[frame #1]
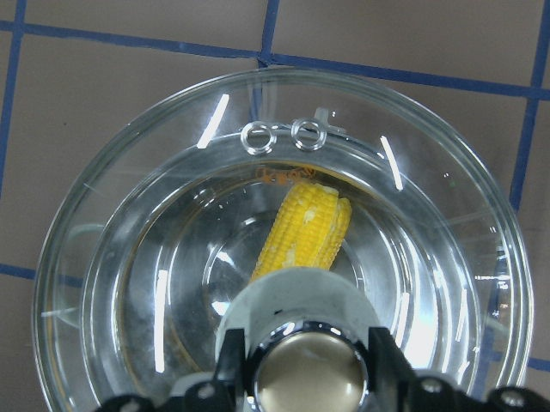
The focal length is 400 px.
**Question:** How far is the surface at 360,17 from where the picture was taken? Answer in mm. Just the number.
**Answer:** 358

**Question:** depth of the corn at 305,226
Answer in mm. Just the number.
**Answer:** 266

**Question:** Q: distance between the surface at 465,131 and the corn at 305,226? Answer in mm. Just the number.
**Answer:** 189

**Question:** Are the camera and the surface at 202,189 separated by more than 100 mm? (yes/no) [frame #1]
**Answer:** yes

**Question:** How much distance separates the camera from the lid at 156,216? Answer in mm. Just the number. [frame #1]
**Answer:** 232

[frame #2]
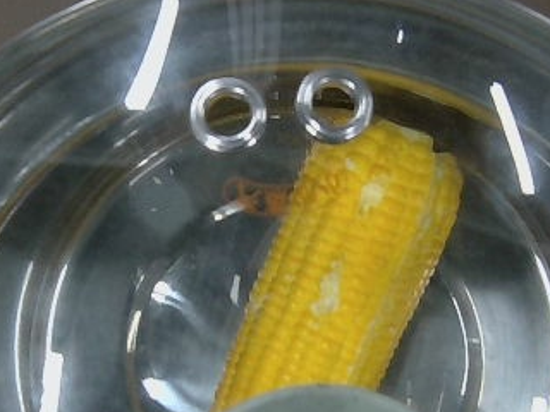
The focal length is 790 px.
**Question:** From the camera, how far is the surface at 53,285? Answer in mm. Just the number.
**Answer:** 252

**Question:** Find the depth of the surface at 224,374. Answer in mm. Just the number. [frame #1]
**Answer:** 120

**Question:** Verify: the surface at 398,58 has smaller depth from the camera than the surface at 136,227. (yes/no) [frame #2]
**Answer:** yes

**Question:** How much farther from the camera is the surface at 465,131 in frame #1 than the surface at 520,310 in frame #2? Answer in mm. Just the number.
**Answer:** 95

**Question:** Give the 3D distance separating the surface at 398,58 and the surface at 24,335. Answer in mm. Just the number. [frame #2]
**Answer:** 141

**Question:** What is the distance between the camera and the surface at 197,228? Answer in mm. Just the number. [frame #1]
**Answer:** 259

